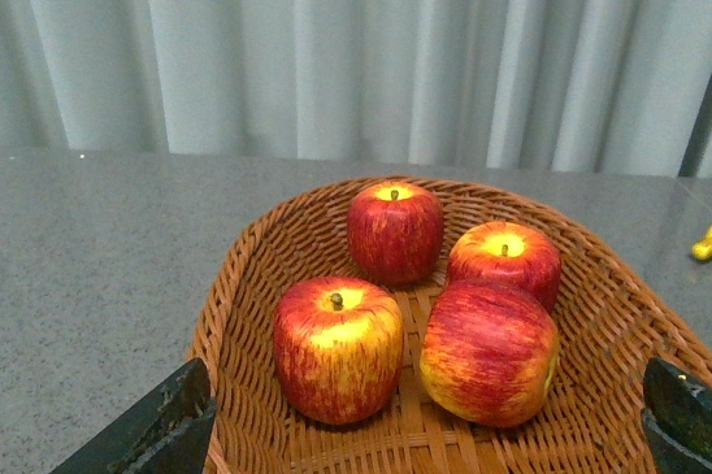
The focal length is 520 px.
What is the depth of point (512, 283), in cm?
28.8
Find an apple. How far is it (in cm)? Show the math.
Pixel: (491, 340)
Opposite edges: (472, 421), (507, 283)
Span in the image = sqrt((507 - 472)**2 + (421 - 283)**2) = 142 px
Physical span ~ 7.0 cm
Distance = focal length * physical span / span in the image = 520 * 7.0 / 142 = 25.6 cm
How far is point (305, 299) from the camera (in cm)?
25.8
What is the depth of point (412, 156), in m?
0.664
